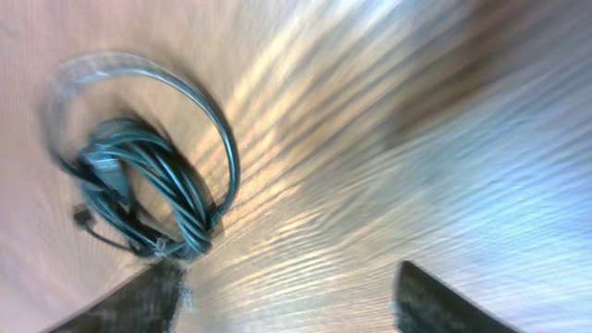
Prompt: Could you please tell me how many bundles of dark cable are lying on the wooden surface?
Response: There is one bundle of dark cable.

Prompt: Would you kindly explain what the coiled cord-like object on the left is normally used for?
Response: It looks like a cable, which is normally used to carry power or data between devices.

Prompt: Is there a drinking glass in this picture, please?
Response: No, there isn't.

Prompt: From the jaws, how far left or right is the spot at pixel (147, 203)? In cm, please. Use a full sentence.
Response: The horizontal offset in the image from the tool tip to the spot at pixel (147, 203) is 11.5 cm to the left.

